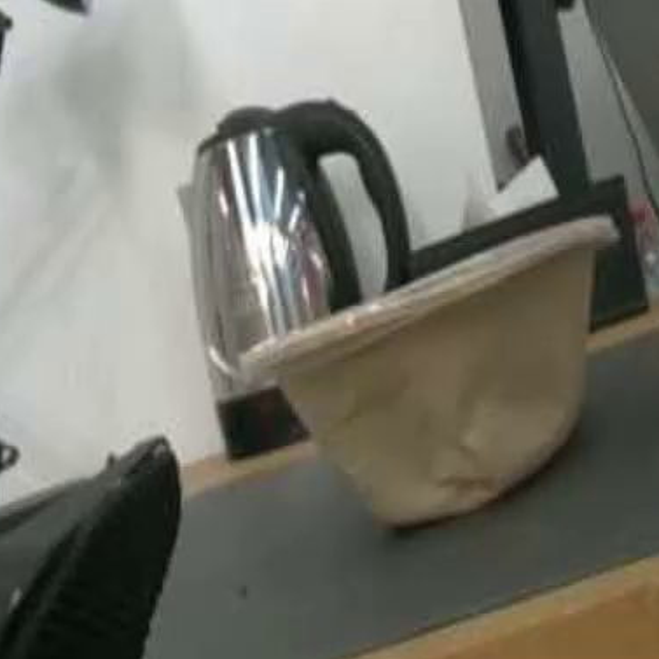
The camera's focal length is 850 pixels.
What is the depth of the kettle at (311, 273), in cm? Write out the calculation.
True size ≈ 19.9 cm
Endpoints: (197, 289), (410, 260)
Size in pixels = √((410 - 197)² + (289 - 260)²) = 215 px
Distance from the camera = focal length × true size / size in pixels = 850 × 19.9 / 215 = 78.7 cm
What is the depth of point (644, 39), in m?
1.990
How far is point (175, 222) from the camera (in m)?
0.915
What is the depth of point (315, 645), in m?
0.283
